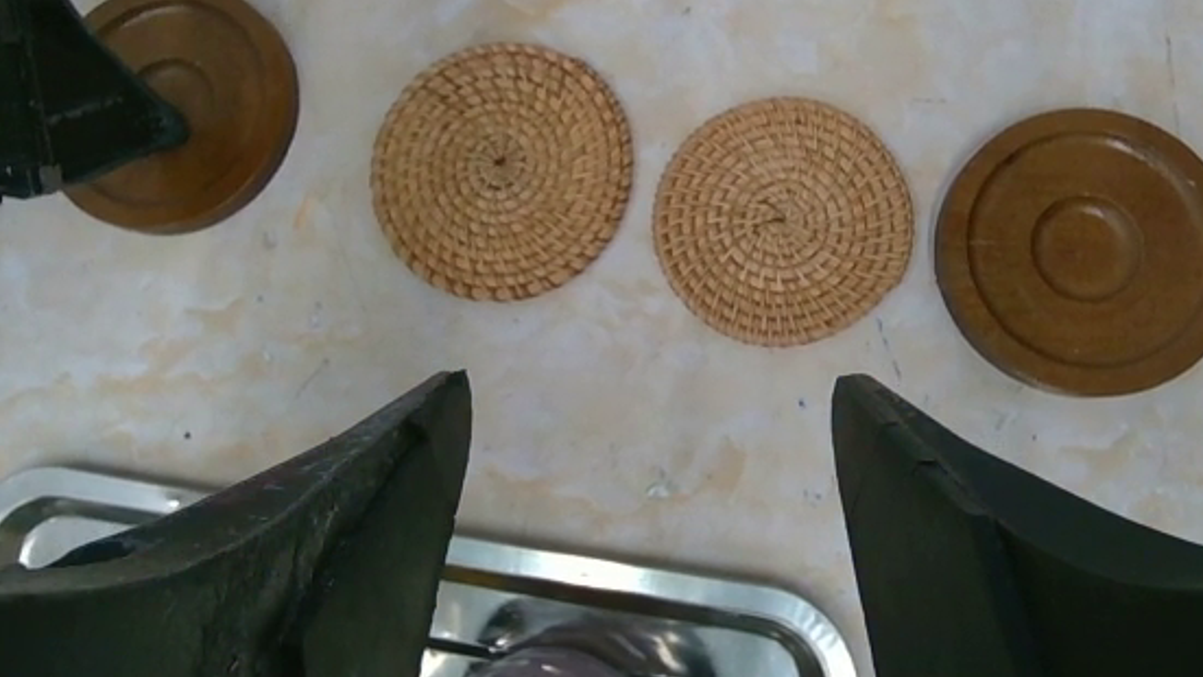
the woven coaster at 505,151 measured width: 10.7cm.
